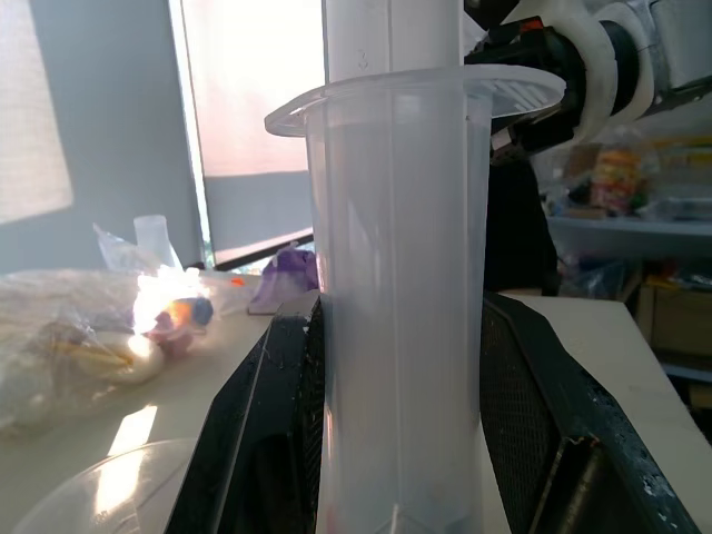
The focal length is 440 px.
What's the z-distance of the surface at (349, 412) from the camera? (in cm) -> The depth is 9cm.
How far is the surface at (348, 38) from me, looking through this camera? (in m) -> Estimated at 0.08m.
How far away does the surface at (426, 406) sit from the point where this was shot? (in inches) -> That's 3in.
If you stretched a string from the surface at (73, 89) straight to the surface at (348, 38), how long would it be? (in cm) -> 94cm
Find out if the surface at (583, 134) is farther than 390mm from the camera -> No
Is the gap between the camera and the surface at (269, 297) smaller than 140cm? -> Yes
